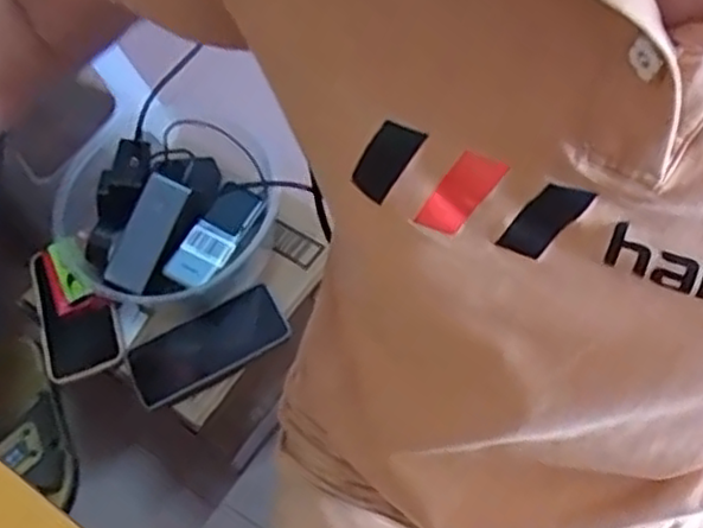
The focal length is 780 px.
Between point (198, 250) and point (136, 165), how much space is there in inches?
4.50

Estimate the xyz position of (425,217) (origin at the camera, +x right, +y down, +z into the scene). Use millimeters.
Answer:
(26, -16, 274)

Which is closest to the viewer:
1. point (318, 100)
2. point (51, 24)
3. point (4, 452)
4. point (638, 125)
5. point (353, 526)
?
point (638, 125)

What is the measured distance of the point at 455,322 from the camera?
0.980ft

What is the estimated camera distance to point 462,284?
28.5 cm

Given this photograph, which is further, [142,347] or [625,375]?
[142,347]

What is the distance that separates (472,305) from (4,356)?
86.4 cm

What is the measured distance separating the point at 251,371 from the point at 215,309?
0.278 ft

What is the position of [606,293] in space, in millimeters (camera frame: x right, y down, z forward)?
(86, 10, 260)

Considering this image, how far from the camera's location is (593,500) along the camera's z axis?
0.373 metres

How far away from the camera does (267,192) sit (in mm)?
851

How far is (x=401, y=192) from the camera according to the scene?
272 millimetres

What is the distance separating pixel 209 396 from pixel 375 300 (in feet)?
1.687

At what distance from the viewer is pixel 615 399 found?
0.931 ft

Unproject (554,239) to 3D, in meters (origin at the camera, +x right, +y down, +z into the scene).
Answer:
(0.067, -0.008, 0.257)

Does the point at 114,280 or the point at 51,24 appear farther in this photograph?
the point at 114,280

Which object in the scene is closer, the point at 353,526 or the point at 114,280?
the point at 353,526

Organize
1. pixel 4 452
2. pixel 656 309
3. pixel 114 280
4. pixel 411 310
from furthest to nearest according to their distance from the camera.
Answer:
1. pixel 4 452
2. pixel 114 280
3. pixel 411 310
4. pixel 656 309

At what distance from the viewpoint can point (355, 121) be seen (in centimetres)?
27.1

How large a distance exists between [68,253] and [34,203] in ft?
0.731

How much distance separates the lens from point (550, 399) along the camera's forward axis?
0.983 ft

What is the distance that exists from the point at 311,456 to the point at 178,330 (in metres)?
0.388

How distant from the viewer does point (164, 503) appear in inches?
36.07
